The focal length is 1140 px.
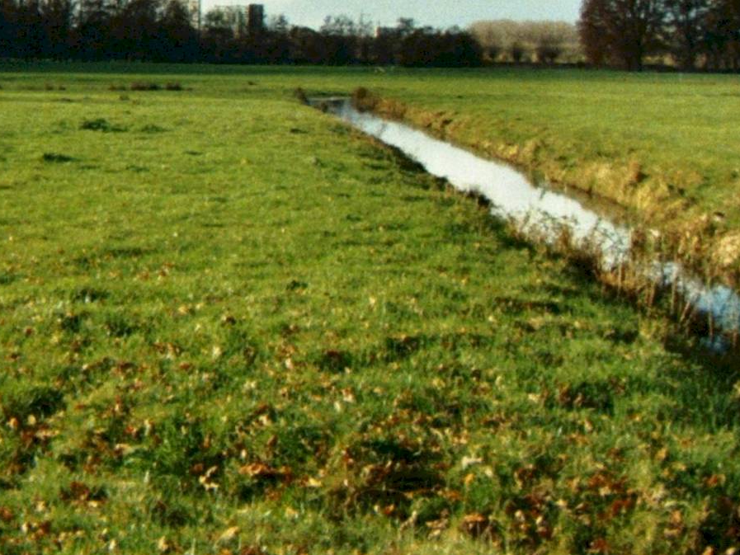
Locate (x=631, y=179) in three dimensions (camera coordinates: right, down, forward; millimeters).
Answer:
(6416, -2407, 27475)

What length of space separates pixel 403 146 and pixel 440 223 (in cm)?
2303

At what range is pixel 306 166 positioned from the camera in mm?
26157

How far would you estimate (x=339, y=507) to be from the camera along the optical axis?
8155 mm

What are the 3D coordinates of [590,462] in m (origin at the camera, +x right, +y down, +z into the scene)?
(1.67, 1.40, 8.55)

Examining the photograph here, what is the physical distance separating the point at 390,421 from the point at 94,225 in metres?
9.73

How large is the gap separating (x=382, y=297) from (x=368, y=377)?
287cm

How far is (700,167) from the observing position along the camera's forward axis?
2755 centimetres

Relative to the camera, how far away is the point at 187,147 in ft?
100

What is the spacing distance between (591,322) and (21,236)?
856cm

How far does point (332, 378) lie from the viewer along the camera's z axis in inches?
400

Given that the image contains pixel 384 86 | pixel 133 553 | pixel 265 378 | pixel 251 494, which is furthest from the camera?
pixel 384 86

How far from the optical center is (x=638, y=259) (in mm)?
17290

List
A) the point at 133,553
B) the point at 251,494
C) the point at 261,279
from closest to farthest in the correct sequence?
1. the point at 133,553
2. the point at 251,494
3. the point at 261,279

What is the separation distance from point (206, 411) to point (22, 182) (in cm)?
1445

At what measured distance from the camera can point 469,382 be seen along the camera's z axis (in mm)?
10237

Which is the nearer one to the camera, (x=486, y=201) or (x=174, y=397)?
(x=174, y=397)

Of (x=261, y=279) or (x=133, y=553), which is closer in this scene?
(x=133, y=553)

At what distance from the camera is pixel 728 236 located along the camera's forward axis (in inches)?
763

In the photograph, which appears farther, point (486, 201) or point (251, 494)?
point (486, 201)

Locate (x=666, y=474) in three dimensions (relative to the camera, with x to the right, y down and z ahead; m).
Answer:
(2.21, 1.47, 8.37)

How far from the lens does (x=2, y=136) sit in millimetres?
31711

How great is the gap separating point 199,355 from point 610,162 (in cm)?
2171
